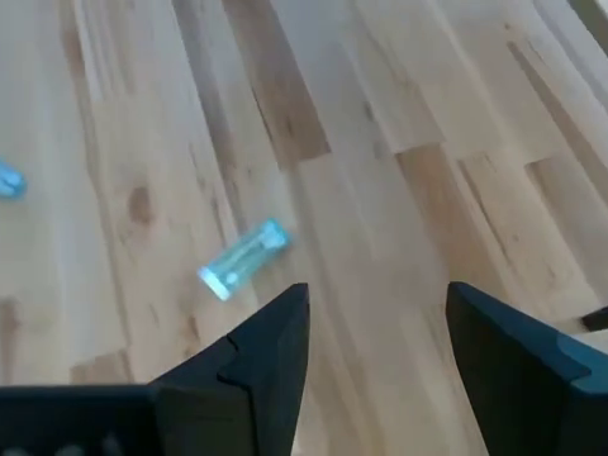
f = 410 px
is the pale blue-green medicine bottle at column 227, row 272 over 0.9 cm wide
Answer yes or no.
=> yes
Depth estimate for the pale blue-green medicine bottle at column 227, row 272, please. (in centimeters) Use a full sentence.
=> The pale blue-green medicine bottle at column 227, row 272 lies at roughly 27.0 cm from the camera.
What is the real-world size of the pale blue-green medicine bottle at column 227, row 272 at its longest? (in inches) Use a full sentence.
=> Physically, the pale blue-green medicine bottle at column 227, row 272 is about 2.5 in in length.
